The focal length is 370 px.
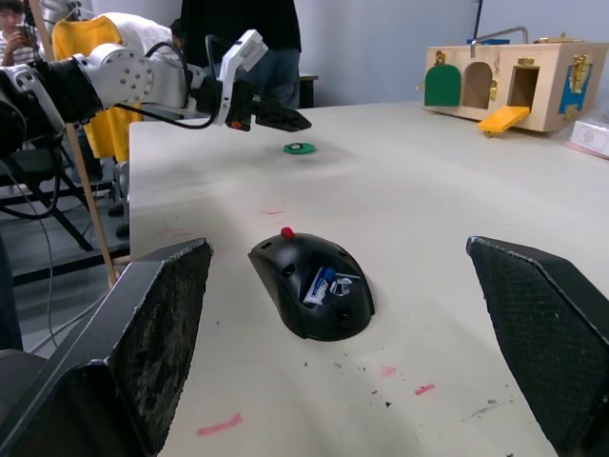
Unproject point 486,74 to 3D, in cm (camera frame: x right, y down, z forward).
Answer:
(35.3, -29.4, 71.1)

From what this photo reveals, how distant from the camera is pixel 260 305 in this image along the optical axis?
251mm

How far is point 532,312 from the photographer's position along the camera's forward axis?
75 millimetres

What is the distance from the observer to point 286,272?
0.782ft

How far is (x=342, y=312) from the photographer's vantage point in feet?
0.72

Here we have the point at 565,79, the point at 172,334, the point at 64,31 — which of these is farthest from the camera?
the point at 64,31

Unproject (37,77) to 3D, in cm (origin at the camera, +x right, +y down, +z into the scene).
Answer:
(-25.3, -14.2, 34.7)

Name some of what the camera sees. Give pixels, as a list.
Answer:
- person [235,34]

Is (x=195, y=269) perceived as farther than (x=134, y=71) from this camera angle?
No

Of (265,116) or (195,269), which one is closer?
(195,269)

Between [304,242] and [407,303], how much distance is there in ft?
0.27

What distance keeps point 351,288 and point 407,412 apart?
2.93 inches

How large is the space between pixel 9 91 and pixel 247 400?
356mm

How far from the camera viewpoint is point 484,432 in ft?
0.55

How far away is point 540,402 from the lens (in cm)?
7.3

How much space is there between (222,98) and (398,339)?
0.35 m

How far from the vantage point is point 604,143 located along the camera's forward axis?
53.8 centimetres

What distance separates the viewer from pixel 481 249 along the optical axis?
9.9 cm
